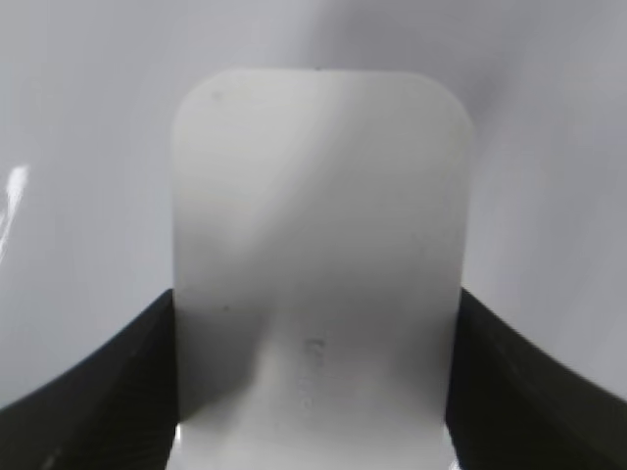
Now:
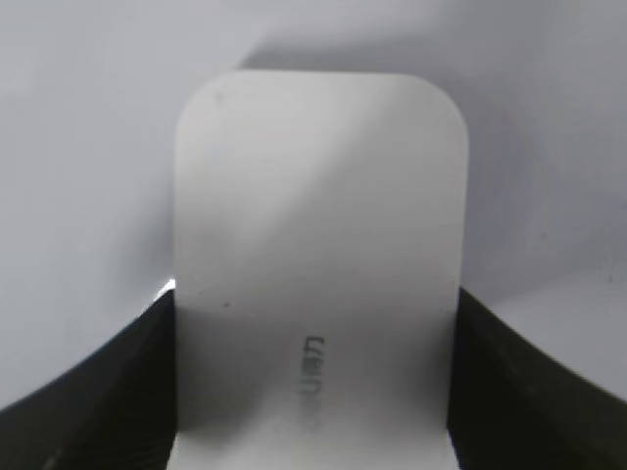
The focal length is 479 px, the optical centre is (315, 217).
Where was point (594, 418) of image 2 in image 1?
on the gripper
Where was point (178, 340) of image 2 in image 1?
on the gripper
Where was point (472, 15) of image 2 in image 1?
out of view
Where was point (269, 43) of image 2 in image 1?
out of view
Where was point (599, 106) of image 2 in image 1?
out of view
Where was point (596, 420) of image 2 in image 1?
on the gripper
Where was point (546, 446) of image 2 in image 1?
on the gripper
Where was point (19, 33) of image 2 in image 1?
out of view
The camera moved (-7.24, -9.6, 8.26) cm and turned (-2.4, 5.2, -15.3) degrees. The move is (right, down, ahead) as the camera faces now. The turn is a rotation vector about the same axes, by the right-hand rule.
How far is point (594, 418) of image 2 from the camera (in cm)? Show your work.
Same point in image 1: it moves with the camera, so can't triangulate
Depth by eye ≈ 6.7 cm
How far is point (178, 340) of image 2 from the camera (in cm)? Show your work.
Same point in image 1: it moves with the camera, so can't triangulate
Depth by eye ≈ 10.3 cm
